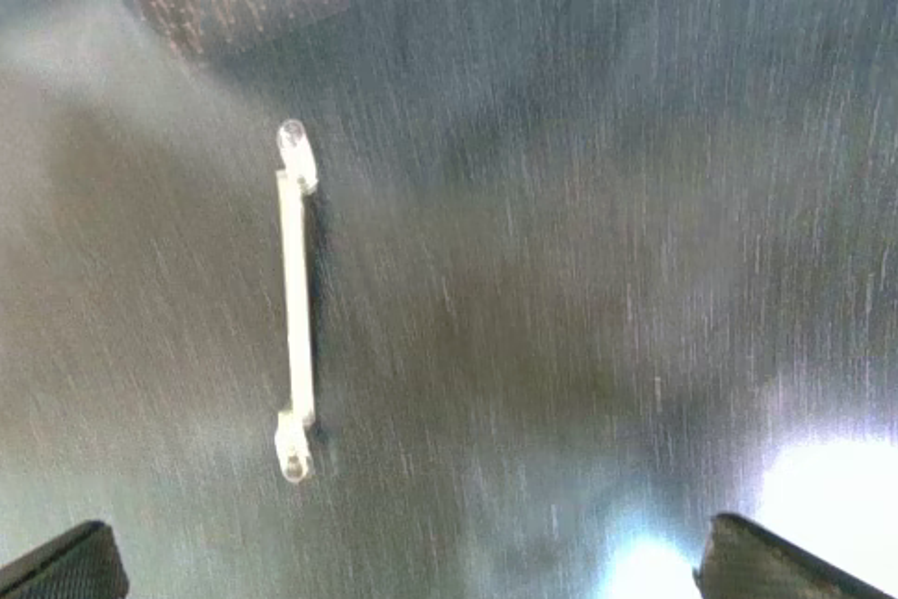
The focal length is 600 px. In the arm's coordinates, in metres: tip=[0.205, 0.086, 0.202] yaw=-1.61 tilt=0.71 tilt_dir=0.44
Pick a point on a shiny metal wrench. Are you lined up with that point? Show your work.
Shiny metal wrench: at (299, 175)
Where the gripper would land if lowered vertically: (577, 476)
Offset right in the picture ≈ -0.165 m
Offset up in the picture ≈ 0.173 m
Picture right, in the arm's axes = (cos(yaw), sin(yaw)) = (cos(-1.61), sin(-1.61)) = (-0.039, -0.999)
Picture up, in the arm's axes = (-sin(yaw), cos(yaw)) = (0.999, -0.039)
Move = offset right × picture right + offset up × picture up = -0.165 × (-0.039, -0.999) + 0.173 × (0.999, -0.039) = (0.179, 0.158) m
Target = tip + move = (0.205, 0.086) + (0.179, 0.158) = (0.384, 0.244) m
Length of the move = √(0.179² + 0.158²) = 0.239 m
Lined up (within 0.02 m)? 0.239 ≥ 0.02, so no
